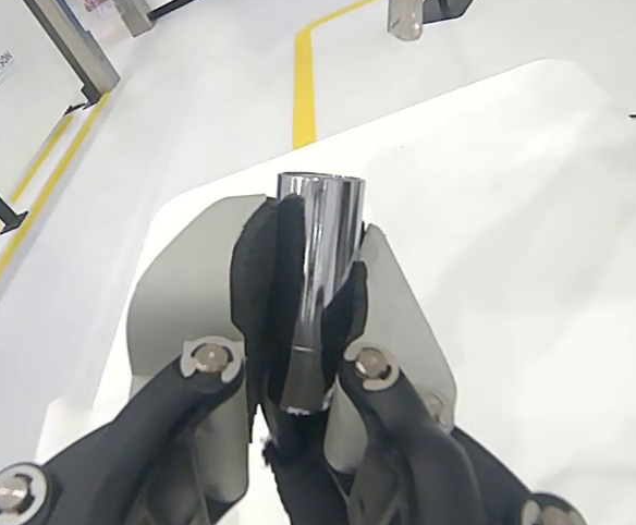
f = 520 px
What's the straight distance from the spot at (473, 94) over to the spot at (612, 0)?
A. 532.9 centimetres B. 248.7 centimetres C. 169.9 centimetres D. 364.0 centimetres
C. 169.9 centimetres
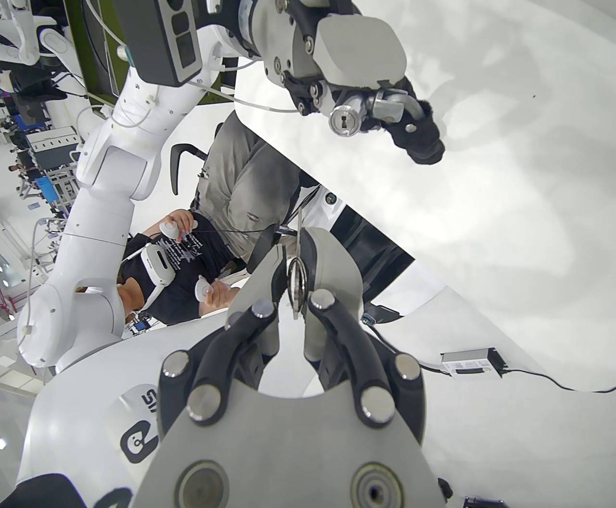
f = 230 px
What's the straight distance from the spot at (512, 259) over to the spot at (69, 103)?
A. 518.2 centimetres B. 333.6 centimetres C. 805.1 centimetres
A. 518.2 centimetres
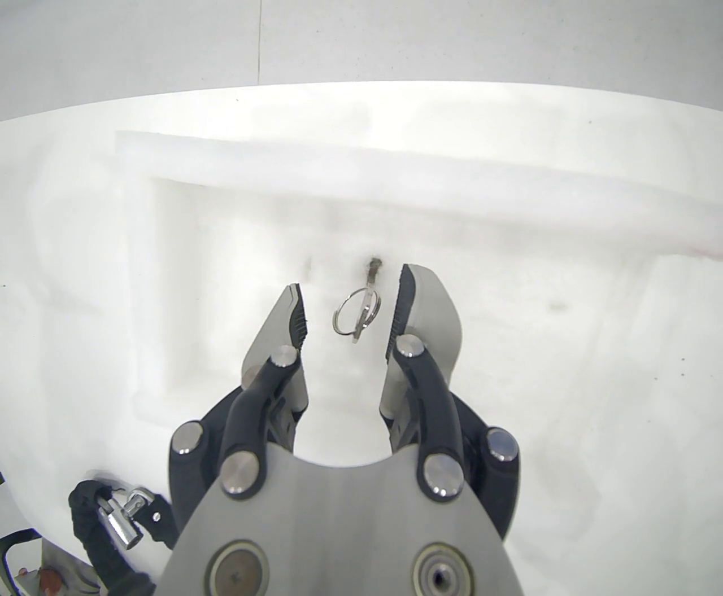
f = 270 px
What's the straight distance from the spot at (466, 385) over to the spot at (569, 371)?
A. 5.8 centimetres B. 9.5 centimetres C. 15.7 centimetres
A. 5.8 centimetres
